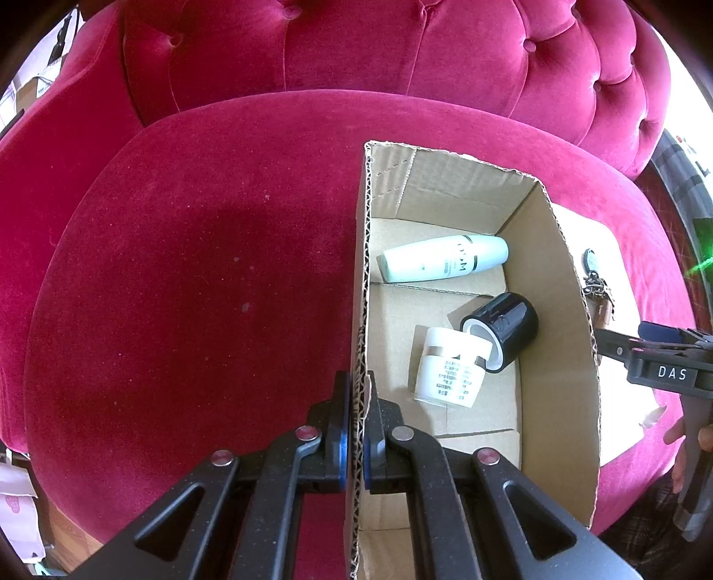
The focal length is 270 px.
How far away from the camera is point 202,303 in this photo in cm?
16.5

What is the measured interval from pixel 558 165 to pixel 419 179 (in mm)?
285

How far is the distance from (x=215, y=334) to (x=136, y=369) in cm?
7.1

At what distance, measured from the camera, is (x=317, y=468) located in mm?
67

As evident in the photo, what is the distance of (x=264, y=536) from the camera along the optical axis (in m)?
0.041

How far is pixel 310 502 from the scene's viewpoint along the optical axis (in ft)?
0.410

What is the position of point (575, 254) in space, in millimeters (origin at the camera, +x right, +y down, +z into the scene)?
(215, -51, 200)

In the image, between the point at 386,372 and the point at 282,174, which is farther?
the point at 282,174

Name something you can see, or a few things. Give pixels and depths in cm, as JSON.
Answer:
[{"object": "crimson velvet armchair", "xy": [187, 277], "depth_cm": 17.1}]

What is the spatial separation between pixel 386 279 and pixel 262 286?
0.259ft

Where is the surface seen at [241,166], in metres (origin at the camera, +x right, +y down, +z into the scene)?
(-0.104, -0.129, 0.215)

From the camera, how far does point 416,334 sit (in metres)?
0.160

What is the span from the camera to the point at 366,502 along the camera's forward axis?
12.0 centimetres

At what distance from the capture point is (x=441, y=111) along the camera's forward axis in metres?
0.274

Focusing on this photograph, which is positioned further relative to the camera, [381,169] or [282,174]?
[282,174]

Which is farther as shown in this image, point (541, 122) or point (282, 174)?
point (541, 122)

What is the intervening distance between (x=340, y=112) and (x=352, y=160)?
9.8 centimetres

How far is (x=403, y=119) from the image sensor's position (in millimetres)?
255
